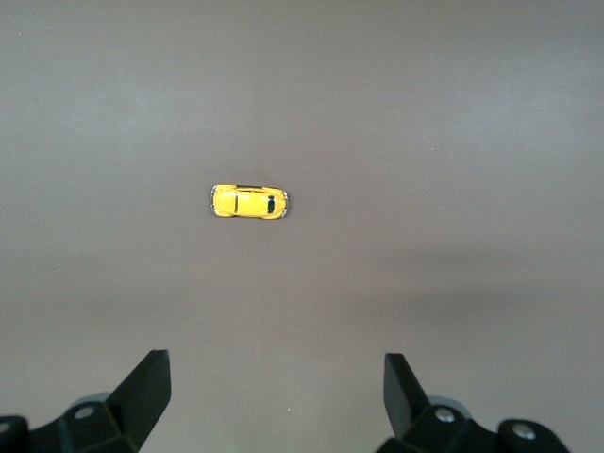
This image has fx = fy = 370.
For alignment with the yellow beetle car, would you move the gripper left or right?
left
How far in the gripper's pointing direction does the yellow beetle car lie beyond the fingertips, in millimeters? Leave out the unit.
361
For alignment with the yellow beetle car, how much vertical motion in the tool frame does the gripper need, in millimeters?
57 up
